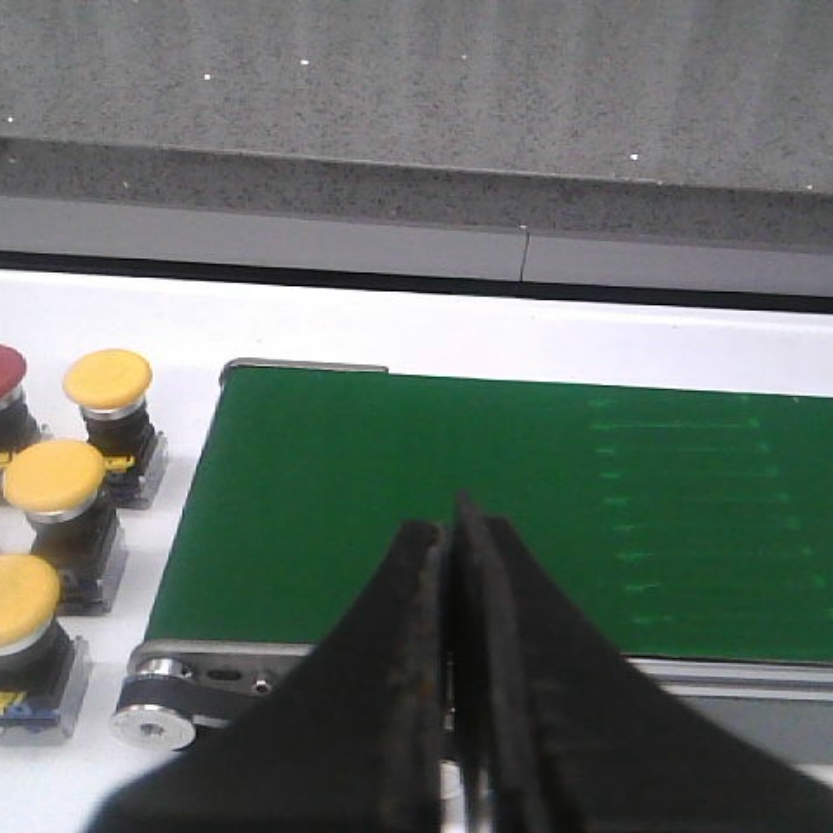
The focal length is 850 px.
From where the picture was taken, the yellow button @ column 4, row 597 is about 30.5 cm away.
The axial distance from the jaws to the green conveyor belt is 21.7 cm.
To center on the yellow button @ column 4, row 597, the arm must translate left.
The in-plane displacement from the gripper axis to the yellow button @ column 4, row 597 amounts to 15.4 cm left and 10.7 cm down.
